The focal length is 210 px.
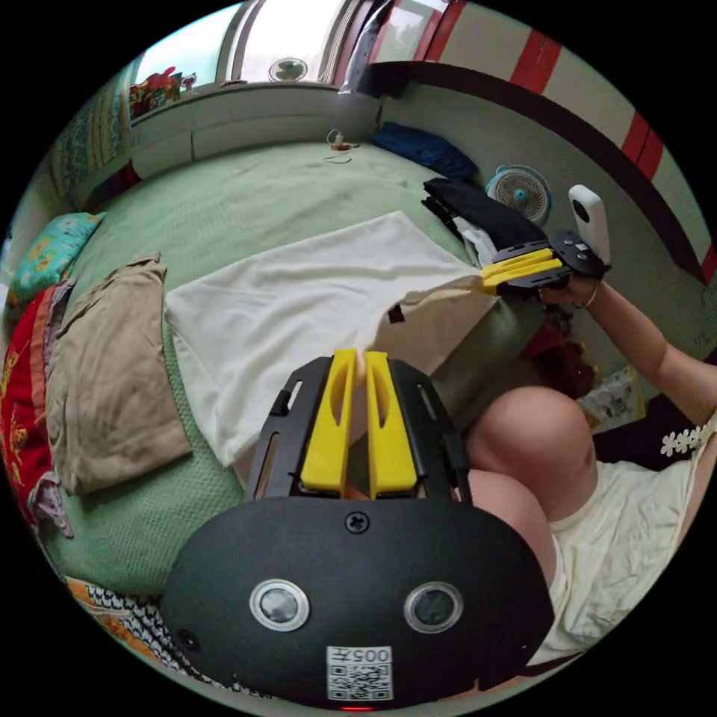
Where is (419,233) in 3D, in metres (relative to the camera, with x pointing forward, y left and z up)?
(0.493, -0.155, 0.355)

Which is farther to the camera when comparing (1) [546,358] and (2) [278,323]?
(1) [546,358]

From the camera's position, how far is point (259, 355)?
27.0 cm

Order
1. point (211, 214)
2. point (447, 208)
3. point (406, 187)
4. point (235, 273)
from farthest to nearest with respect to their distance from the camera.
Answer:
point (406, 187) → point (447, 208) → point (211, 214) → point (235, 273)

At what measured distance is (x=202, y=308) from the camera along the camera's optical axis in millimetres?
282

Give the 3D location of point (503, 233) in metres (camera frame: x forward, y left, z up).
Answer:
(0.383, -0.345, 0.319)

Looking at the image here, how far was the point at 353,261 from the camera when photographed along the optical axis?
1.314ft

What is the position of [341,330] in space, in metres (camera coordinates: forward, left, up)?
(0.317, 0.031, 0.052)

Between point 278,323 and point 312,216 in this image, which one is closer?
point 278,323

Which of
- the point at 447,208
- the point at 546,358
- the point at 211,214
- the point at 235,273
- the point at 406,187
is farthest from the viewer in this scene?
the point at 546,358

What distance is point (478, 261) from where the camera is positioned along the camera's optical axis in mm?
480

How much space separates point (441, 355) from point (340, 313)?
18.1 centimetres

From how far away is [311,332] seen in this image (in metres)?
0.304

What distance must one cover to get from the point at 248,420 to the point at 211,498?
121 mm

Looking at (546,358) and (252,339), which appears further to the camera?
(546,358)

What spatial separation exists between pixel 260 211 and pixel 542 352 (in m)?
1.630

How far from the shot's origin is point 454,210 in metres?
0.459

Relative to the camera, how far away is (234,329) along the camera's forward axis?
283 mm

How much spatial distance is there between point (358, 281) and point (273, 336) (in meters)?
0.190

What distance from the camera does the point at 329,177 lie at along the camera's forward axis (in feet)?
1.985

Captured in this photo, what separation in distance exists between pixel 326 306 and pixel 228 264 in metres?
0.218

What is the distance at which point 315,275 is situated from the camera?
36.3cm

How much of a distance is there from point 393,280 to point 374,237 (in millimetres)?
142
